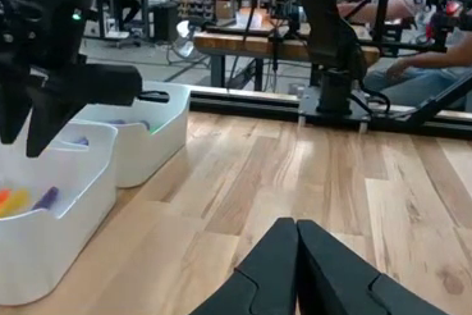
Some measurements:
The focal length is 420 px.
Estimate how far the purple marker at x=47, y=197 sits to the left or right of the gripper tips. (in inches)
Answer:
Probably 9.6 inches to the left.
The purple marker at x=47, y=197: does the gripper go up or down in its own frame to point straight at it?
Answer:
In gripper coordinates, the vertical direction toward the purple marker at x=47, y=197 is down.
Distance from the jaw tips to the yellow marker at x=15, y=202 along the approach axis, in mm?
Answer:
The yellow marker at x=15, y=202 is 295 millimetres ahead.
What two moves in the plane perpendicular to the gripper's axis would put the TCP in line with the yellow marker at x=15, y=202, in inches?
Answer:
Aligning the claw with the yellow marker at x=15, y=202 in the gripper's own frame takes 10.7 inches to the left and 4.9 inches down.
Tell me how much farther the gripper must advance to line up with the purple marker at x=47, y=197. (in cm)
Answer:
30.9 centimetres forward.
